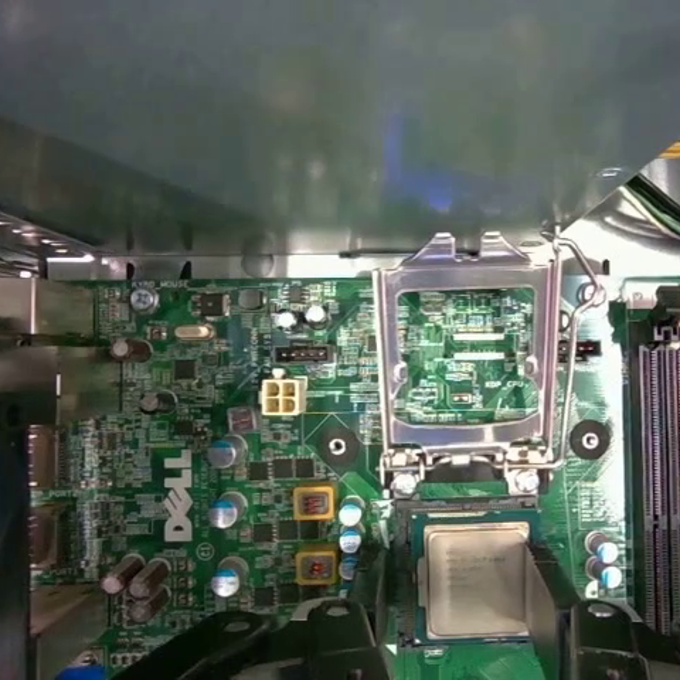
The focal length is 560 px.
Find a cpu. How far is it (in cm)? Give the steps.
Pixel: (475, 574)
Edges: (477, 526), (479, 636)
Span in the image = √((479 - 477)² + (636 - 526)²) = 110 px
Physical span ≈ 3.2 cm
Distance = focal length · physical span / span in the image = 560 · 3.2 / 110 = 16.3 cm
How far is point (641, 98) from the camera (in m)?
0.073
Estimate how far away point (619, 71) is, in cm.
6.6
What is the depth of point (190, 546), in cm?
16.1
